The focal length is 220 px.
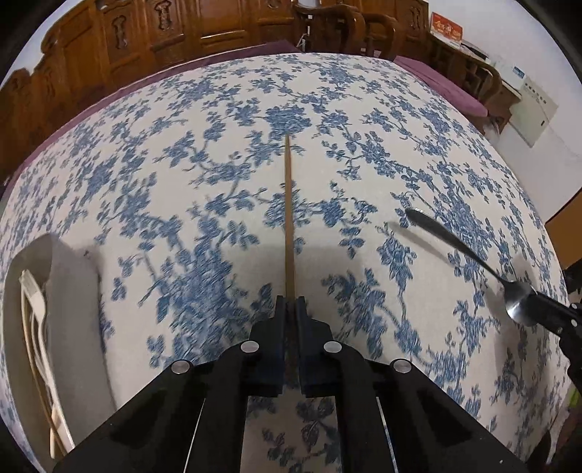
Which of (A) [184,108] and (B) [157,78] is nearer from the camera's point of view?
(A) [184,108]

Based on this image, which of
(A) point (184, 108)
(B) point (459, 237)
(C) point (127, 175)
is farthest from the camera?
(A) point (184, 108)

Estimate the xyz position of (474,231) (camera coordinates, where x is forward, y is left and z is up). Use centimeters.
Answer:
(16.0, -17.4, 1.5)

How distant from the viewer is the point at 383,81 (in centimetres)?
29.2

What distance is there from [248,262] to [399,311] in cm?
10.4

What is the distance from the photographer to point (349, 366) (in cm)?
6.8

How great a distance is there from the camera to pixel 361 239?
15.2cm

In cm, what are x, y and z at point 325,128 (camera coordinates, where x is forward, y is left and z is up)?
(20.6, -3.6, 12.2)

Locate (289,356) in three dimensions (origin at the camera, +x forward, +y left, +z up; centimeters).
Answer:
(11.9, 0.0, -6.3)

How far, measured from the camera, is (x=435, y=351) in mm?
117

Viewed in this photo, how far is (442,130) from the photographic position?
0.760 feet

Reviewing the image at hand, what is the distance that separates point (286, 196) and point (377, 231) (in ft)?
0.239

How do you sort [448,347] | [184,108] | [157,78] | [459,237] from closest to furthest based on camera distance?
[448,347] → [459,237] → [184,108] → [157,78]

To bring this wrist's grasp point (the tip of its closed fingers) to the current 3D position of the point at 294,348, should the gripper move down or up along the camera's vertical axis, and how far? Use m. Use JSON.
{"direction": "down", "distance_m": 0.023}

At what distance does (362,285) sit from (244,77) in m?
0.342

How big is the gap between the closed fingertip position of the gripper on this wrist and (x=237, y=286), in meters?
0.035

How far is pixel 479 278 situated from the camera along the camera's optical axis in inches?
5.49

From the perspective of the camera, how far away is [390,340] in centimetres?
12.2

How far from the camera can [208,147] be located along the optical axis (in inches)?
7.56

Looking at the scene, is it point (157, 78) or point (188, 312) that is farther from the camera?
point (157, 78)

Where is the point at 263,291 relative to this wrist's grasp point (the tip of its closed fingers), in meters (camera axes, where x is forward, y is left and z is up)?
(0.005, 0.016, 0.008)

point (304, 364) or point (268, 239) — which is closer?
point (304, 364)

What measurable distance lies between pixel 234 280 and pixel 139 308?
0.074 metres

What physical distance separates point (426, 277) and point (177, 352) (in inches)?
6.97

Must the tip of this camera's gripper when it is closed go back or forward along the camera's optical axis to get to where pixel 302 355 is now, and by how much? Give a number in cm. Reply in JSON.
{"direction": "back", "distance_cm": 5.4}

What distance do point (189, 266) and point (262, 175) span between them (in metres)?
0.091

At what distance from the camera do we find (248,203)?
0.533 ft
